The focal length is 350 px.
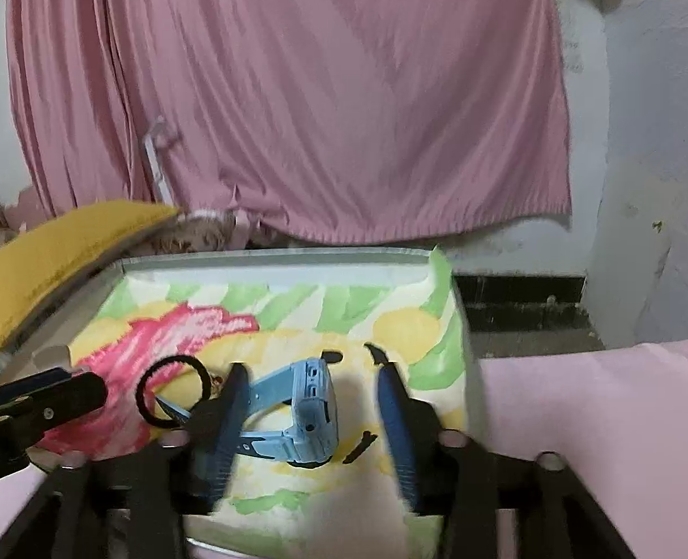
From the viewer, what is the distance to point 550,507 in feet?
0.177

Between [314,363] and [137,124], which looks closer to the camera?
[314,363]

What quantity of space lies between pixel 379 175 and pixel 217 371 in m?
1.054

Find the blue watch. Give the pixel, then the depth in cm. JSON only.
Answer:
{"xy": [307, 405], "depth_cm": 15.1}

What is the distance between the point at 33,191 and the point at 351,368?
2238 millimetres

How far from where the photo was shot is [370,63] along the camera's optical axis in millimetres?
944

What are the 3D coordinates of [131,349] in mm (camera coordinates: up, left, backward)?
(-60, 180, -253)

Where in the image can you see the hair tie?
[170, 389]

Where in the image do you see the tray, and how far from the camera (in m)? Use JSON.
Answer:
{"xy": [283, 260], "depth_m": 0.324}

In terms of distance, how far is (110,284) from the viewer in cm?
32.7

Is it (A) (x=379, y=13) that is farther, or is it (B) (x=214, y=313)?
(A) (x=379, y=13)

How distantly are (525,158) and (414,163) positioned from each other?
1.318 ft

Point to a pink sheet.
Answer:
[618,439]

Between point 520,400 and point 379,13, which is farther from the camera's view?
point 379,13

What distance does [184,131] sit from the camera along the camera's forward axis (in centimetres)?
117.3

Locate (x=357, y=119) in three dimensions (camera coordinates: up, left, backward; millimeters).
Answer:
(526, -52, -1061)

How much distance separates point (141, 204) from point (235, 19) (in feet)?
2.397

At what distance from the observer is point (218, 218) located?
0.995m

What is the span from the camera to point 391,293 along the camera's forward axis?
29.9 centimetres

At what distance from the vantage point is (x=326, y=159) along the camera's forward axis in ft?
3.830

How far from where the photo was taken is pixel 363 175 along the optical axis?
1.180 metres
